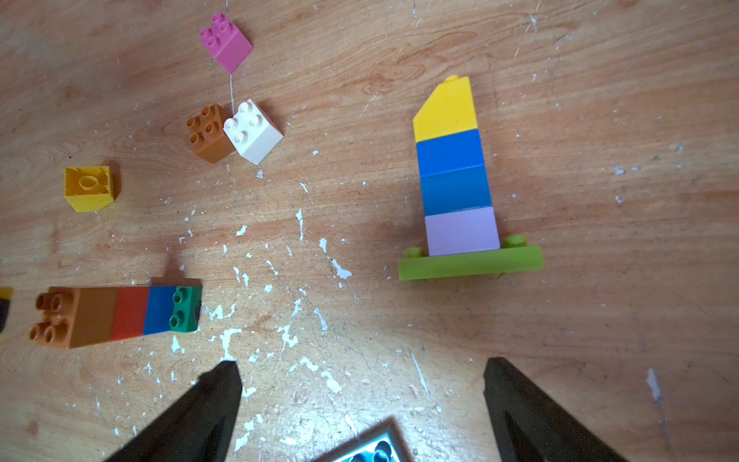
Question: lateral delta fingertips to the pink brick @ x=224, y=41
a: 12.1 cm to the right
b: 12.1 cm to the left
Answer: b

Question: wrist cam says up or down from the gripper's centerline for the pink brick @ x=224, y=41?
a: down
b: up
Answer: b

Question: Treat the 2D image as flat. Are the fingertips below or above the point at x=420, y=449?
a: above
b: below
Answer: a

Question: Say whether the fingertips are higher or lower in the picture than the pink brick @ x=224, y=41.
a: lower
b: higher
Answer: a

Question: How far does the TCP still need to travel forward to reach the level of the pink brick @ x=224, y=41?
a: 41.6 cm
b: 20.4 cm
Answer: b

